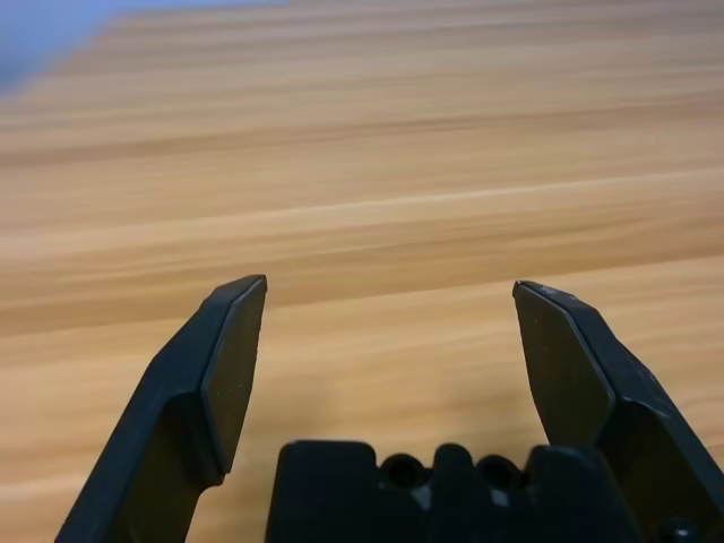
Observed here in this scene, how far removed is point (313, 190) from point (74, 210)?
152mm

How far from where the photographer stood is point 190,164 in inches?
12.75

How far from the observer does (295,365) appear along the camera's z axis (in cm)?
18.3

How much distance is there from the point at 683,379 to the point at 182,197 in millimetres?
284

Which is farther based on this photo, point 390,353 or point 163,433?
point 390,353

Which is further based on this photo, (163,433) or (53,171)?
(53,171)

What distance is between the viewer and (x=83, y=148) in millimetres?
350

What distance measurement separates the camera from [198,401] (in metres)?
0.07

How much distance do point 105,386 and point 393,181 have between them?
203mm

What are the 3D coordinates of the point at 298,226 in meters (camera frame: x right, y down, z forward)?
(-0.036, -0.028, 0.260)

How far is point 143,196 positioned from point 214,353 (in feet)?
0.81

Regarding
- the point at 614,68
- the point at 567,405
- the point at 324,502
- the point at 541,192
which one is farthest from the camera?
the point at 614,68

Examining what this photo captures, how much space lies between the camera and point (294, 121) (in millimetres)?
378

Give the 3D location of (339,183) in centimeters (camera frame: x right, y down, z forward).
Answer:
(-1.3, -6.1, 29.7)

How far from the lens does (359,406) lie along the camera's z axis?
0.17m

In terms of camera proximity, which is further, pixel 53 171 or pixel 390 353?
pixel 53 171

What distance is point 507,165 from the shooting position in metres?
0.31

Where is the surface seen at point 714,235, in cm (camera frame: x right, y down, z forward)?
(19.5, -2.2, 24.1)

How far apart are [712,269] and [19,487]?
307 mm

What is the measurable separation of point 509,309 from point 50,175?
32.3cm

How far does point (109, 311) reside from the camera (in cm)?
20.9

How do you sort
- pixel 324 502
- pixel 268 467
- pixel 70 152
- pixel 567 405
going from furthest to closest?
1. pixel 70 152
2. pixel 268 467
3. pixel 567 405
4. pixel 324 502

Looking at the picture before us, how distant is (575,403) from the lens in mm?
89
